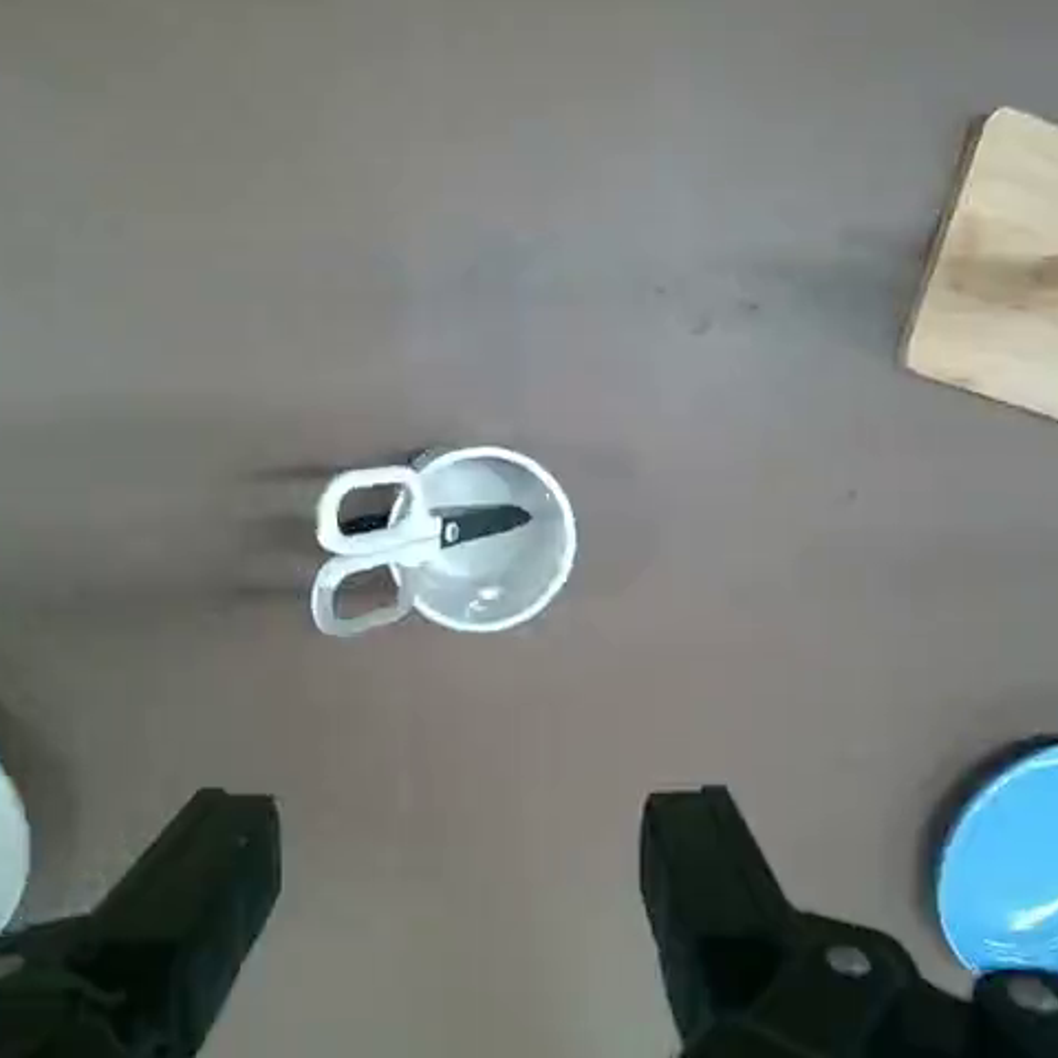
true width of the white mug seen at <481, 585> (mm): 91
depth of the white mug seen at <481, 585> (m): 0.483
